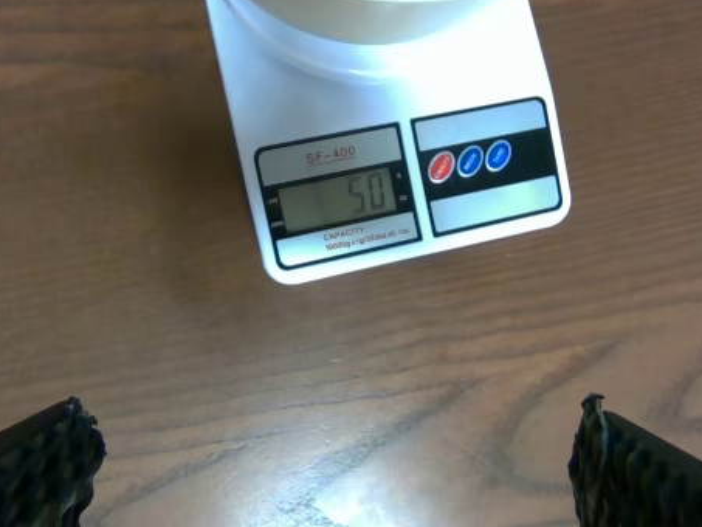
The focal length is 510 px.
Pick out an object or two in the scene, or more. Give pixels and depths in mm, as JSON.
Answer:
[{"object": "scale", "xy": [304, 75], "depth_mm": 222}]

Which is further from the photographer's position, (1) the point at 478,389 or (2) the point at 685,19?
(2) the point at 685,19

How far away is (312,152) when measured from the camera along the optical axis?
223 millimetres

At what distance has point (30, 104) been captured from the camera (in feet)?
0.749

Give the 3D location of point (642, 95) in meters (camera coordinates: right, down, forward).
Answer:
(0.157, -0.091, 0.273)

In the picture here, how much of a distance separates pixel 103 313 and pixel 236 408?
0.244 feet

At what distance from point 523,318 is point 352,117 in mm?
129

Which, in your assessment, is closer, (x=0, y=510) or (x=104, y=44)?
(x=0, y=510)

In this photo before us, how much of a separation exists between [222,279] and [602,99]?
0.717ft

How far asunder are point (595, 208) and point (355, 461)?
0.176 meters

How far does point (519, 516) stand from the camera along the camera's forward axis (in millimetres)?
244

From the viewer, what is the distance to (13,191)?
0.224m

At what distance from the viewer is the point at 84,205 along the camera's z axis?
22.8cm

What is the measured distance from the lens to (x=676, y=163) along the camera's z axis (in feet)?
0.892

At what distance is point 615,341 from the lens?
258 millimetres

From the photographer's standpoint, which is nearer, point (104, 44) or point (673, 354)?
point (104, 44)

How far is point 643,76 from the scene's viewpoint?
0.274 meters

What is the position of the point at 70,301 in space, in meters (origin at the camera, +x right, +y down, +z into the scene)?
(-0.127, 0.017, 0.224)
